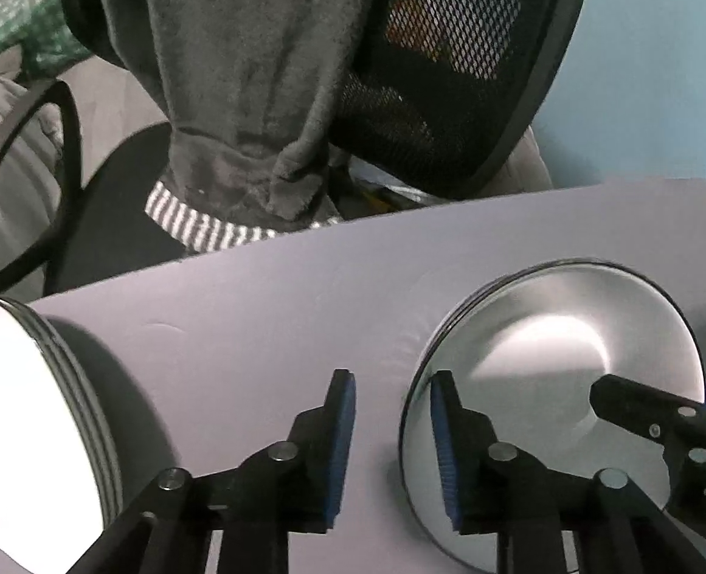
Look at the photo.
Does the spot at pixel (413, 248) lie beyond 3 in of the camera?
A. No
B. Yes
B
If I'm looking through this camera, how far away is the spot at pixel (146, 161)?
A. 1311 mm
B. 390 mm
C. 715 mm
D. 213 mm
B
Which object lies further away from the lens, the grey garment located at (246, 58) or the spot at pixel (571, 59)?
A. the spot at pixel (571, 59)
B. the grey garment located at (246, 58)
A
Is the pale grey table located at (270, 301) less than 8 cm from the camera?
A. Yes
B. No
B
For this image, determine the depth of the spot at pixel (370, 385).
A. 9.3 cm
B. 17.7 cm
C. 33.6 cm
B
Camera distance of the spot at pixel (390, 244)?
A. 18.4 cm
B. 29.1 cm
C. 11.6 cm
A
